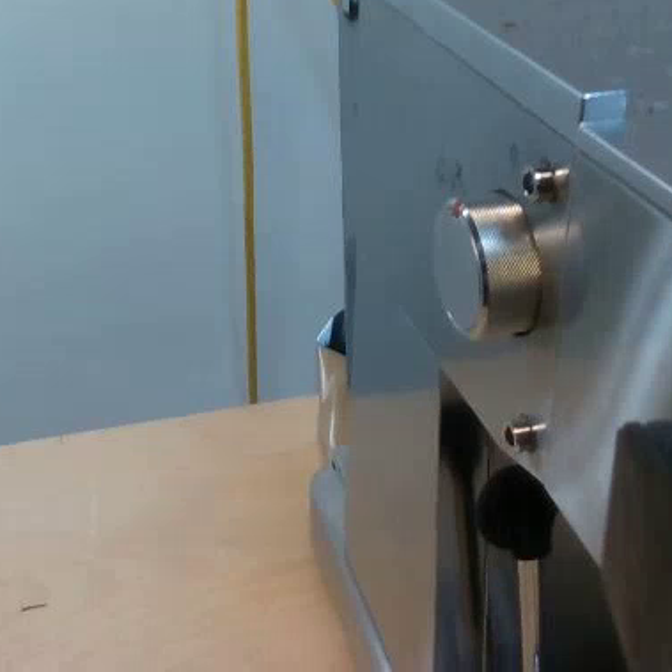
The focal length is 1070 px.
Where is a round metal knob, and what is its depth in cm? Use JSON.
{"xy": [484, 254], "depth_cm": 26.3}
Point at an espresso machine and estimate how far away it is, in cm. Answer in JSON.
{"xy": [575, 87], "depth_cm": 23.5}
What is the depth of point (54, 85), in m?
1.045
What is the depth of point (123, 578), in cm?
55.9
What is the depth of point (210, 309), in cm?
118.7
